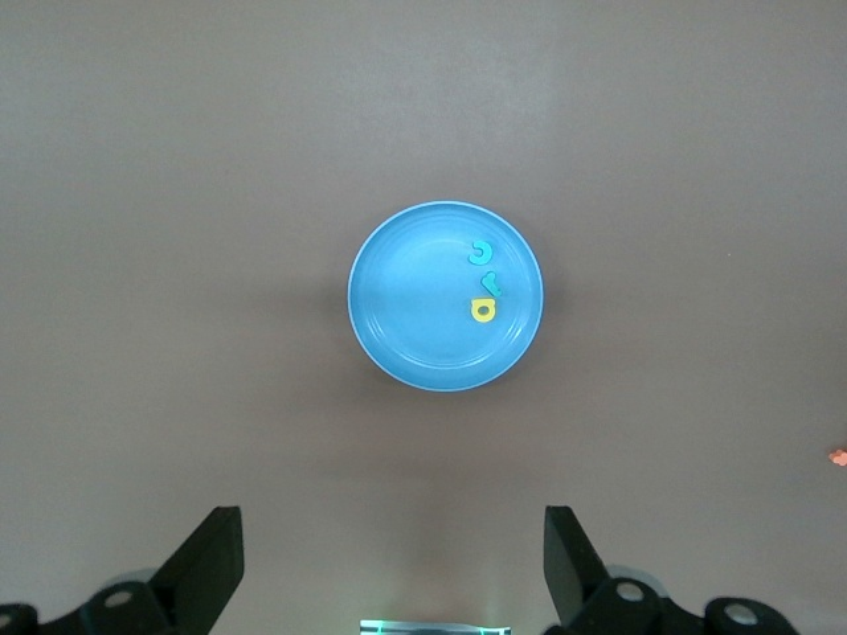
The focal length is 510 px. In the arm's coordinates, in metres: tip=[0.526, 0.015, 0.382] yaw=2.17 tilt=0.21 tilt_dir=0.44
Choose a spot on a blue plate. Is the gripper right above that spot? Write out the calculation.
Blue plate: at (445, 290)
Spot straight below the gripper: (430, 274)
Error right in the picture: about 0.016 m
Error up in the picture: about -0.018 m
Picture right, in the arm's axes = (cos(yaw), sin(yaw)) = (cos(2.17), sin(2.17)) = (-0.564, 0.826)
Picture up, in the arm's axes = (-sin(yaw), cos(yaw)) = (-0.826, -0.564)
Move = error right * picture right + error up * picture up = 0.016 * (-0.564, 0.826) + (-0.018) * (-0.826, -0.564) = (0.006, 0.023) m
New position = tip + move = (0.526, 0.015) + (0.006, 0.023) = (0.532, 0.038) m
Distance to move = sqrt(0.006^2 + 0.023^2) = 0.024 m
Lined up (within 0.02 m)? 0.024 >= 0.02, so no
